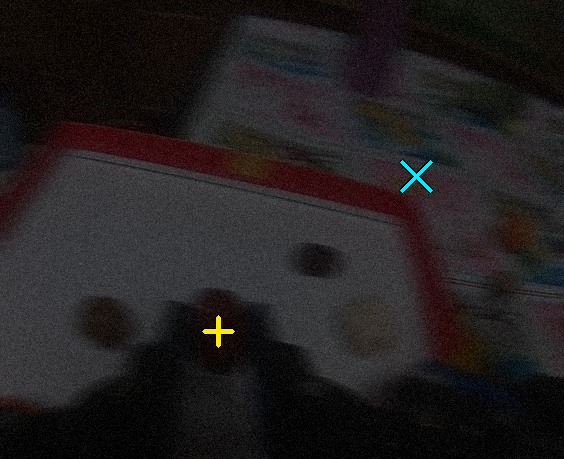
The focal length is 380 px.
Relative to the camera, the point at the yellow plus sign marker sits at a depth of 4.5 inches.
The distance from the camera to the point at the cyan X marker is 14.3 inches.
